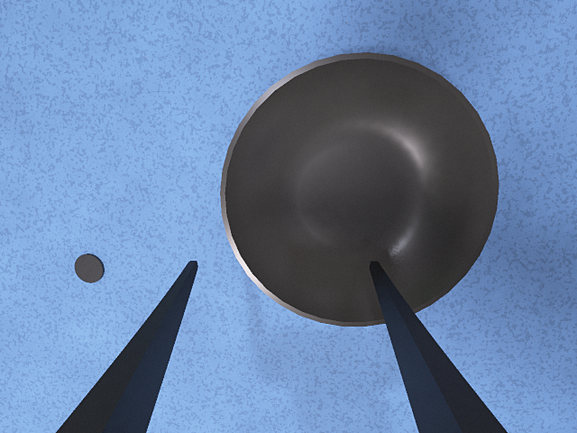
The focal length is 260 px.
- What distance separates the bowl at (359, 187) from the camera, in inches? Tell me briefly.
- Around 7 inches.
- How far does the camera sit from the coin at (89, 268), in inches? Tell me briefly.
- Around 8 inches.
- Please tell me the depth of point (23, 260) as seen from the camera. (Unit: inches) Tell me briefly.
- Looks like 8 inches.
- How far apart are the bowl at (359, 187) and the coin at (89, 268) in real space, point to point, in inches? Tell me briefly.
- Just about 8 inches.
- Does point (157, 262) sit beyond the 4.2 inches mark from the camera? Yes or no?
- Yes.
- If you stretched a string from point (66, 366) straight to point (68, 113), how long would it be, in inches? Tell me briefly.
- Best guess: 8 inches.
